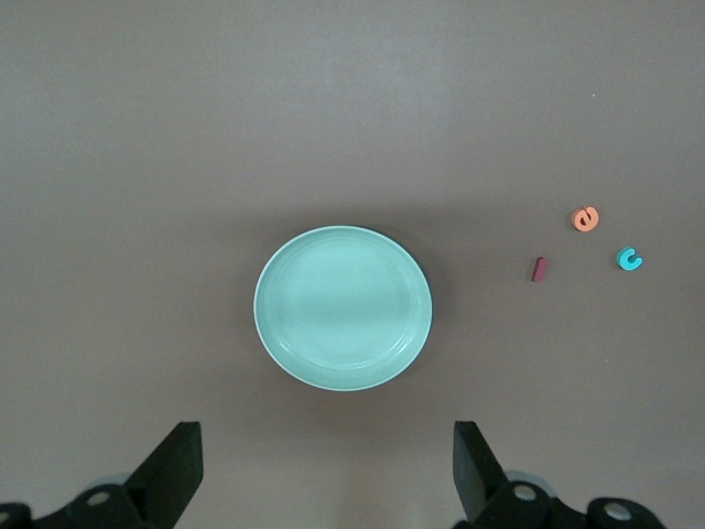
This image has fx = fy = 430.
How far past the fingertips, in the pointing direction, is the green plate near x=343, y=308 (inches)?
12.9
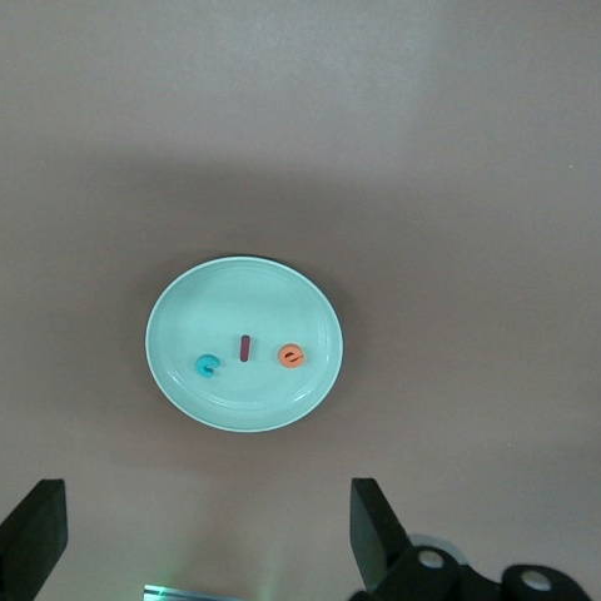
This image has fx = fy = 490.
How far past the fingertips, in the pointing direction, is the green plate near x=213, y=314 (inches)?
13.2
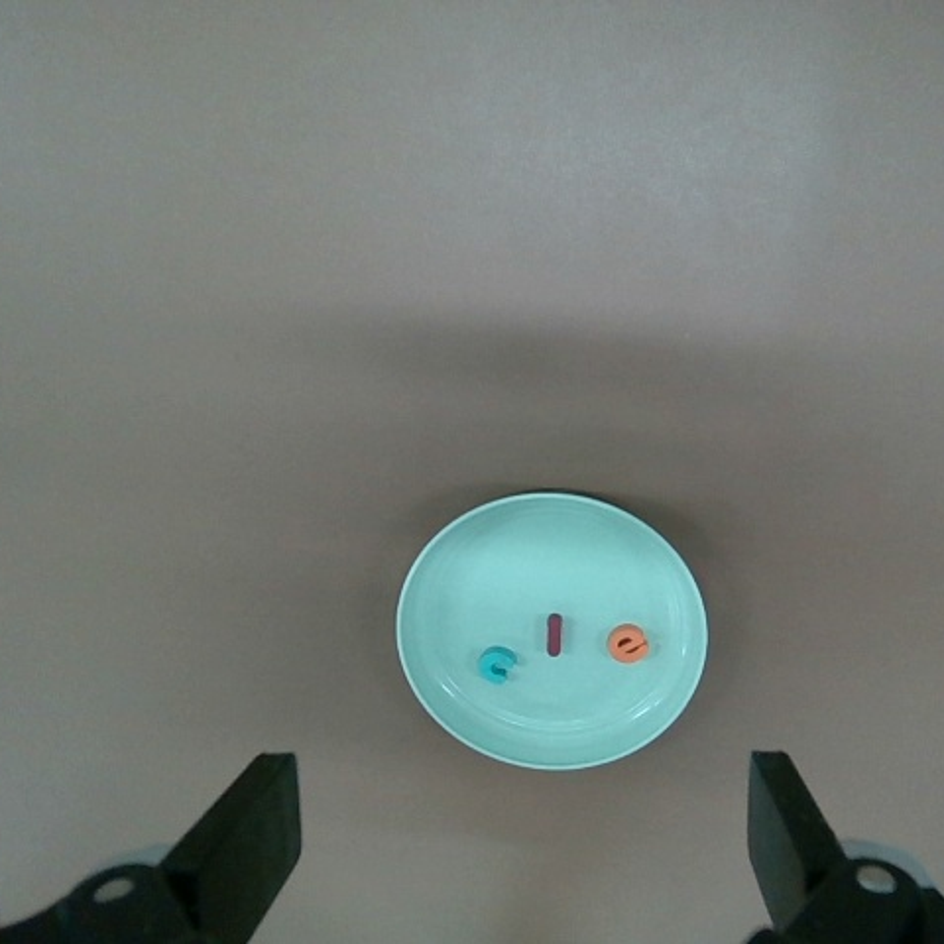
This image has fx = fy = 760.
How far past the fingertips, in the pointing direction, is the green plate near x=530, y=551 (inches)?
12.7
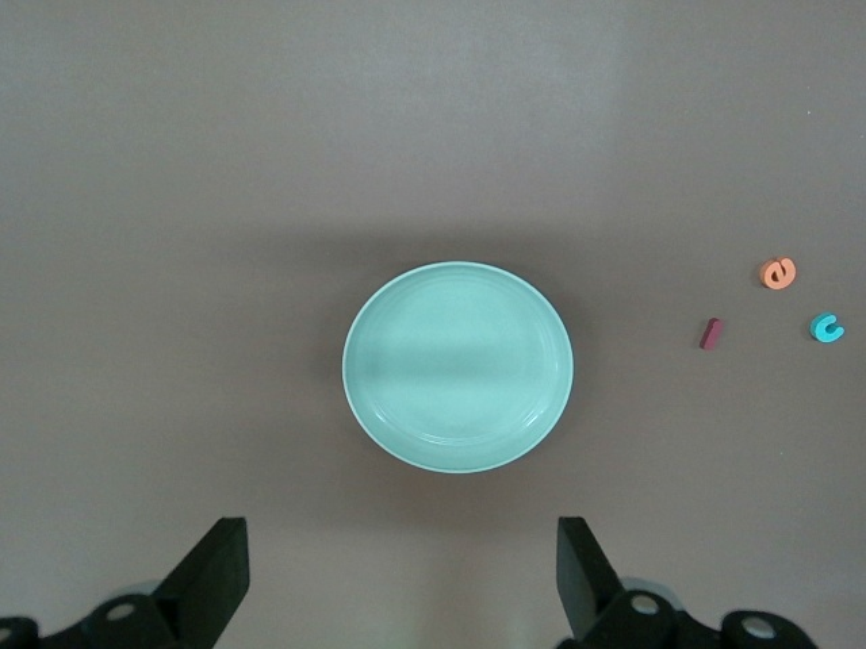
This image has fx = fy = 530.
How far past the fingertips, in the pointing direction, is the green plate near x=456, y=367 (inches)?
12.0
